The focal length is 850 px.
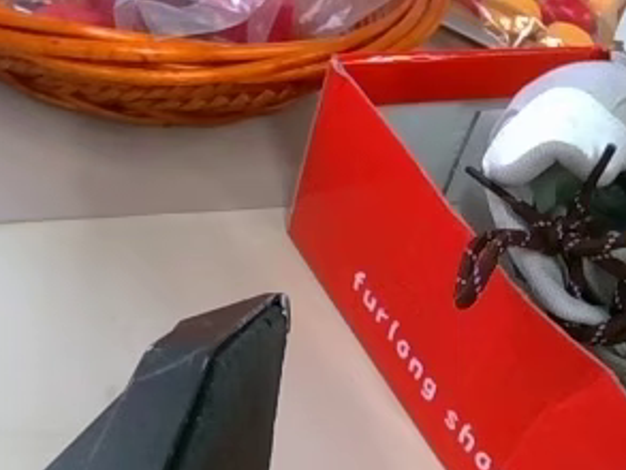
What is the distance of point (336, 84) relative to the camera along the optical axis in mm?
283

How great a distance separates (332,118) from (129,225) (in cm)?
8.4

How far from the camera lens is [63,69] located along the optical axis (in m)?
0.30

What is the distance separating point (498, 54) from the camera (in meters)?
0.32

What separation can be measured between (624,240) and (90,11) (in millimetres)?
217

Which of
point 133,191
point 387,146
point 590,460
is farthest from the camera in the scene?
point 133,191

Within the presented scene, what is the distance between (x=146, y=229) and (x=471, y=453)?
0.469ft

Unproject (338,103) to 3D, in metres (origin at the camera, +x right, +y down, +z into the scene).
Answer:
(0.009, -0.043, 0.285)

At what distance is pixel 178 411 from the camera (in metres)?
0.07

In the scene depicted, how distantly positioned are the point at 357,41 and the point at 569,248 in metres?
0.14

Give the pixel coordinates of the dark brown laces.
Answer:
[590,253]

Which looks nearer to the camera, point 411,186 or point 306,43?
point 411,186

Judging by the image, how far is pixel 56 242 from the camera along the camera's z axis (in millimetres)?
303

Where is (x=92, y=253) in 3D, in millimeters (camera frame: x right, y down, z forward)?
(-74, 7, 302)

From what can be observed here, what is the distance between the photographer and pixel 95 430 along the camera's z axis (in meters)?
0.07

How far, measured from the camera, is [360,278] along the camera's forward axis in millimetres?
289

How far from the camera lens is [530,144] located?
214 mm

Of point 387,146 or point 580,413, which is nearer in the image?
point 580,413
